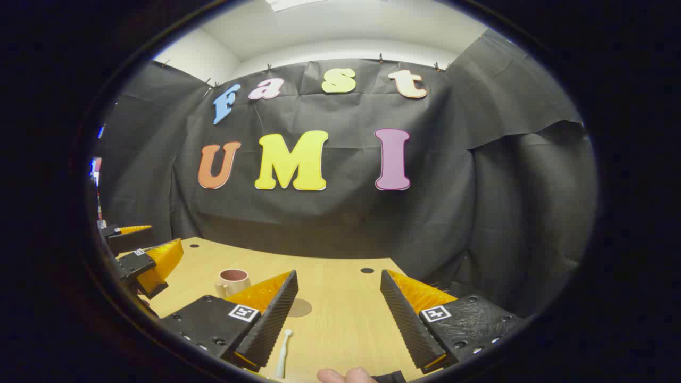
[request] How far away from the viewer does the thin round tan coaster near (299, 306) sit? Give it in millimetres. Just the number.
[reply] 374
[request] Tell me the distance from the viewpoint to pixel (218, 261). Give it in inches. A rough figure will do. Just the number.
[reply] 22
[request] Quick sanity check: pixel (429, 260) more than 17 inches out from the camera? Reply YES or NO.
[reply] YES
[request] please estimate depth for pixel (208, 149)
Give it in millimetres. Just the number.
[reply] 872
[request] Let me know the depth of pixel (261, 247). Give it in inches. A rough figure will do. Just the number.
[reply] 31
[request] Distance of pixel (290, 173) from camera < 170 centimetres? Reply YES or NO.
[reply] YES
